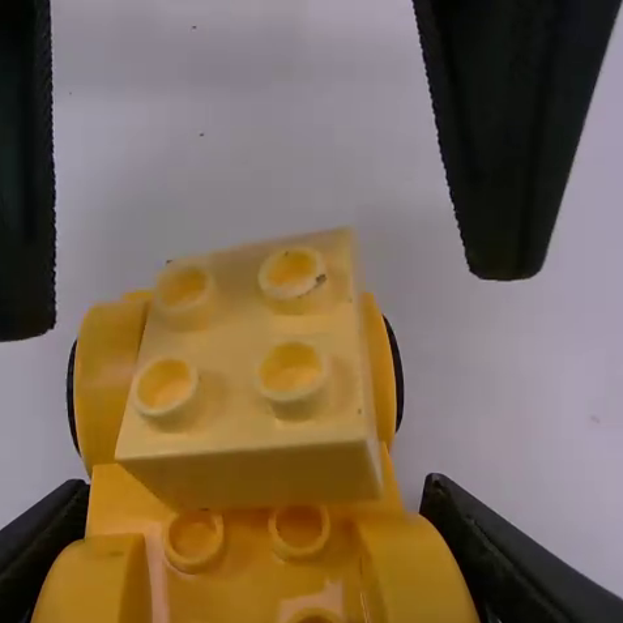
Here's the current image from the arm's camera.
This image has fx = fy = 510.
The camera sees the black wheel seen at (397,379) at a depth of 9.7 cm.
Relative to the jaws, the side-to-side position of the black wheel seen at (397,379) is 2.7 cm to the right.
